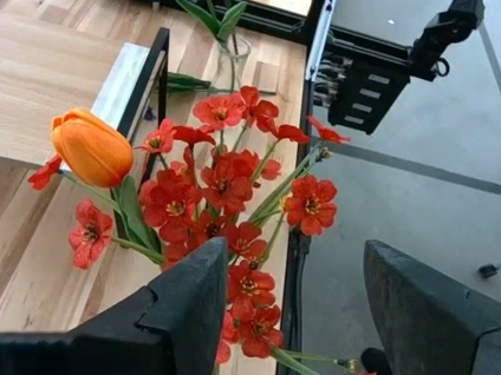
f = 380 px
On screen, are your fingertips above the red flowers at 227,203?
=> Nope.
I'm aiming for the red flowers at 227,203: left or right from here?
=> left
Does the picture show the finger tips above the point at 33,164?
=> Nope.
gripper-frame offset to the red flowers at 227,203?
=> Left: 3.5 centimetres; down: 3.4 centimetres; forward: 12.9 centimetres.
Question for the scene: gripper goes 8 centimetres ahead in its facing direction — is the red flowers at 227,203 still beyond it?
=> Yep.
